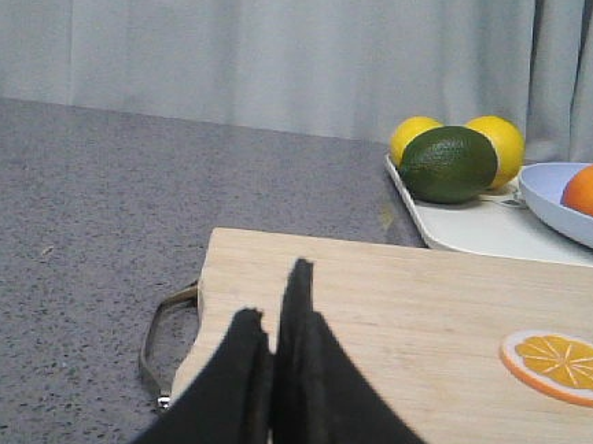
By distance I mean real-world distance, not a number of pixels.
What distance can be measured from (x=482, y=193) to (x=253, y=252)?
30.9cm

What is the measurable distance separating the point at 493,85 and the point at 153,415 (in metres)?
0.63

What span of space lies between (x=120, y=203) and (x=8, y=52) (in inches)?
13.60

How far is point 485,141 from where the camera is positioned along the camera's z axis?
564 millimetres

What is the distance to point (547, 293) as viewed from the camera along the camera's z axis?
15.44 inches

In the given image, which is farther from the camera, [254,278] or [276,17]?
[276,17]

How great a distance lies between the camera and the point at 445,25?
75.4cm

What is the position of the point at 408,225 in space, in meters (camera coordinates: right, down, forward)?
(0.087, 0.003, 0.522)

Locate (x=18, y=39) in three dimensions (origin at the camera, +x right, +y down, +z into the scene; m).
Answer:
(-0.300, -0.198, 0.721)

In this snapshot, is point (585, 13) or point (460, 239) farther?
point (585, 13)

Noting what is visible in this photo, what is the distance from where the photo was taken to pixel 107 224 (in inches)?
17.56

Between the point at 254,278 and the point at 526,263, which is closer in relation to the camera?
the point at 254,278

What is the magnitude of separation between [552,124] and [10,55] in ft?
2.02

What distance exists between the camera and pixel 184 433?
0.08 metres

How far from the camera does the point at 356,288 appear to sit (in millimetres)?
363

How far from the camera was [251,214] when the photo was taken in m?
0.50

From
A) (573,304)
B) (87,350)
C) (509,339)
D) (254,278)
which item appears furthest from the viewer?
(573,304)

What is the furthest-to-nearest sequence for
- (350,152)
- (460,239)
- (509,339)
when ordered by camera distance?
(350,152) > (460,239) > (509,339)

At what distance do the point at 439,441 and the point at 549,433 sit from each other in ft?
0.15

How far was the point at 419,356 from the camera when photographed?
30.4 cm

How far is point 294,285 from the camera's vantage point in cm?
13.2

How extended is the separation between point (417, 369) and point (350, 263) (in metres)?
0.11

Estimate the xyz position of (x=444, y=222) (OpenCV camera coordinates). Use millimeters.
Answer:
(116, 0, 531)
